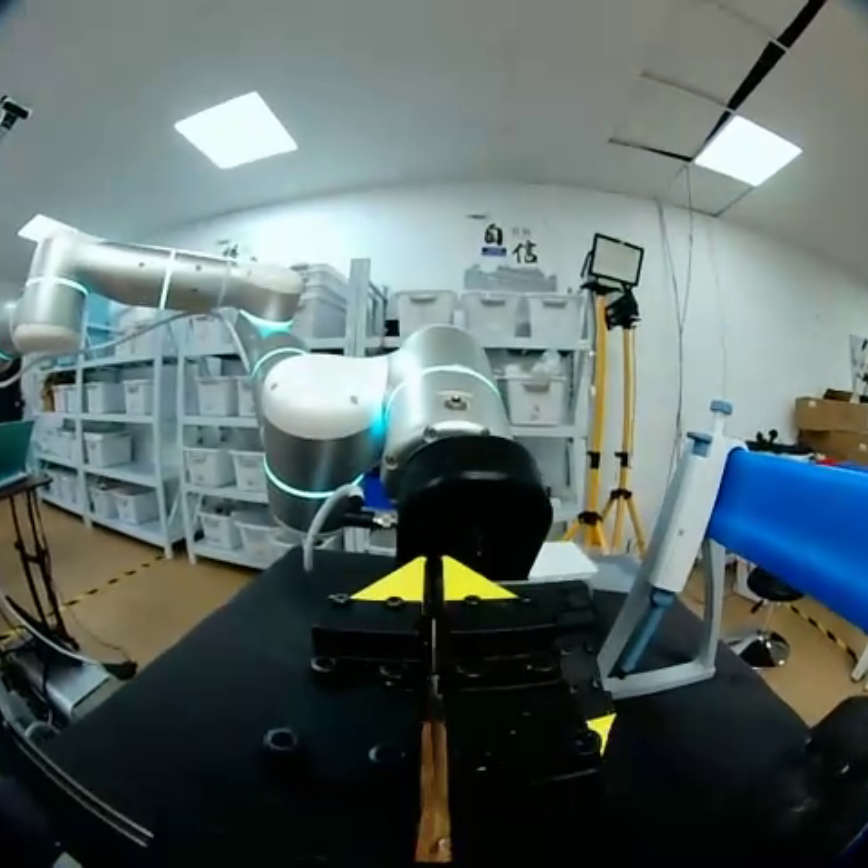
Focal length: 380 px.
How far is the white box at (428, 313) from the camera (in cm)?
186.5
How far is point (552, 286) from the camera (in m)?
2.263
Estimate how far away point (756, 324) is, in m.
2.125
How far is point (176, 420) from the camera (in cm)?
222.8
